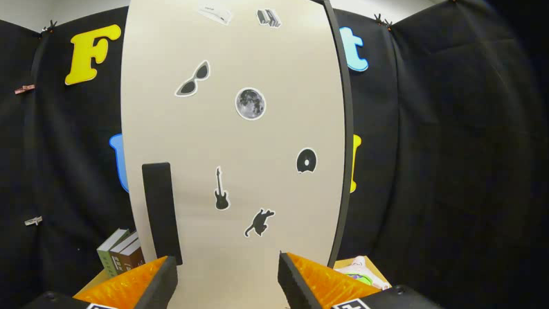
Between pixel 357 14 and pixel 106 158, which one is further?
pixel 357 14

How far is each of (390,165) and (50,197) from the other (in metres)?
1.549

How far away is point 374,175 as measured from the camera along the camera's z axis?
3.361 feet

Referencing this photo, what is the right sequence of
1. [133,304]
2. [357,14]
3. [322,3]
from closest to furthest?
[133,304], [322,3], [357,14]

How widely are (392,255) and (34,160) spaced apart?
1796 millimetres

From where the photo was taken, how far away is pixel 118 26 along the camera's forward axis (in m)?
0.601

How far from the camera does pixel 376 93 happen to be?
0.986m

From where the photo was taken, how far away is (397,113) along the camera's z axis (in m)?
1.017

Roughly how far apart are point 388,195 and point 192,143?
1.086m

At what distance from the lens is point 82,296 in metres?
0.057

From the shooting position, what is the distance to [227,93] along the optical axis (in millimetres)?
271

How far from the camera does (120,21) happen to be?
60.3cm

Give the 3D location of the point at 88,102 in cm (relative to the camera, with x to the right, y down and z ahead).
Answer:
(-66.1, -23.5, 60.1)

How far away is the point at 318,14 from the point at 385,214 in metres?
1.095

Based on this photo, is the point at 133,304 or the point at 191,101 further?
the point at 191,101

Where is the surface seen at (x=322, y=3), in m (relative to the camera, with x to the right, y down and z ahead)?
(0.121, -0.354, 0.361)

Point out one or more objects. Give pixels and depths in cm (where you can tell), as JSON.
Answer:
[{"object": "small packet", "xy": [362, 271], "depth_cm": 54.5}, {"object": "big white cabinet door", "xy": [237, 181]}, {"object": "black handle", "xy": [161, 213]}]

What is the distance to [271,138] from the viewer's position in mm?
309
